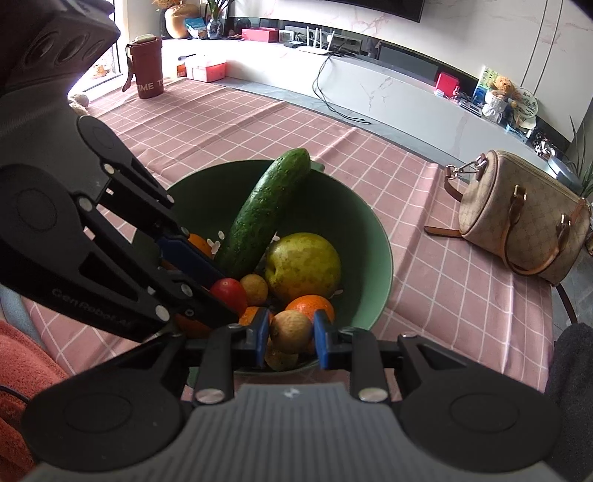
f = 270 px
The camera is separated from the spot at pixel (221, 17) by 1590 mm.
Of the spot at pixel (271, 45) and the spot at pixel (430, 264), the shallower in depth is the spot at pixel (430, 264).
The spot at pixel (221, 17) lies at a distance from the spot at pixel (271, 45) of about 664 mm.
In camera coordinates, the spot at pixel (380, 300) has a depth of 177 mm.
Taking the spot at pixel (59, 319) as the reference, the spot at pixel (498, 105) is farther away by 878 mm.
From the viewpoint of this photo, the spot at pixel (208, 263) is 173 mm away.
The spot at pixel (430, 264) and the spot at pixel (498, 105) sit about 1515 mm from each other.
